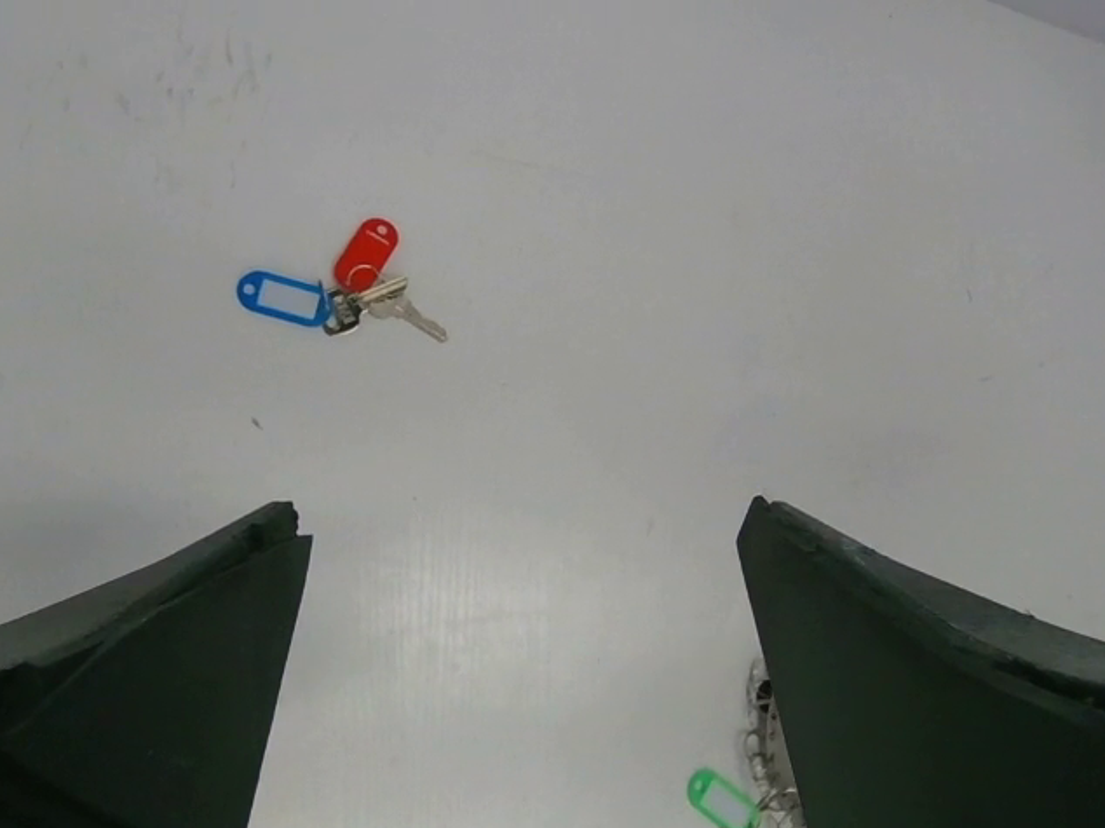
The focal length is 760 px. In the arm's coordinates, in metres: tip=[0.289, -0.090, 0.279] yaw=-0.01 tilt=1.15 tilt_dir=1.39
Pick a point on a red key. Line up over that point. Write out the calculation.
Red key: at (368, 251)
Where the gripper would land: (355, 577)
Error right in the picture ~ -0.005 m
Error up in the picture ~ 0.174 m
Picture right, in the arm's axes = (cos(yaw), sin(yaw)) = (cos(-0.01), sin(-0.01)) = (1.000, -0.010)
Picture up, in the arm's axes = (-sin(yaw), cos(yaw)) = (0.010, 1.000)
Move = error right * picture right + error up * picture up = -0.005 * (1.000, -0.010) + 0.174 * (0.010, 1.000) = (-0.003, 0.174) m
New position = tip + move = (0.289, -0.090) + (-0.003, 0.174) = (0.286, 0.084) m
Length of the move = sqrt((-0.003)**2 + 0.174**2) = 0.174 m
Already lined up (within 0.02 m)? 0.174 >= 0.02, so no
